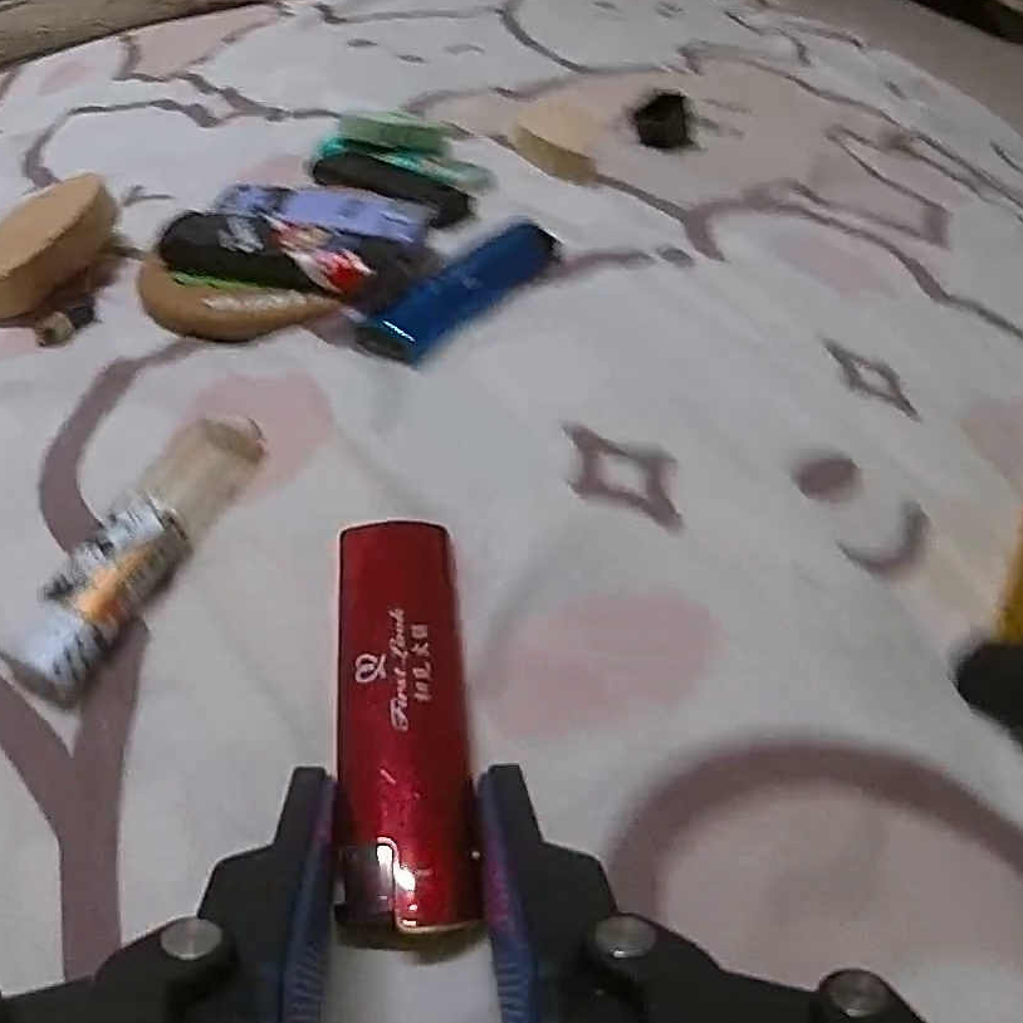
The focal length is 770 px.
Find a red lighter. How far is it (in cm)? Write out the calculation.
Position in the image: (402, 704)
Edges: (336, 731), (468, 727)
Size in the image = sqrt((468 - 336)**2 + (731 - 727)**2) = 132 px
Physical size ~ 2.2 cm
Distance from the camera = focal length * physical size / size in the image = 770 * 2.2 / 132 = 12.8 cm
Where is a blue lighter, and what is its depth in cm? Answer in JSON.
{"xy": [459, 295], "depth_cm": 20.7}
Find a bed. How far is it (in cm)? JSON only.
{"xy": [660, 390], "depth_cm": 18.9}
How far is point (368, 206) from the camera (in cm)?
22.5
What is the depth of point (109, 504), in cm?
17.4
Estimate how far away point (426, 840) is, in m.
0.114
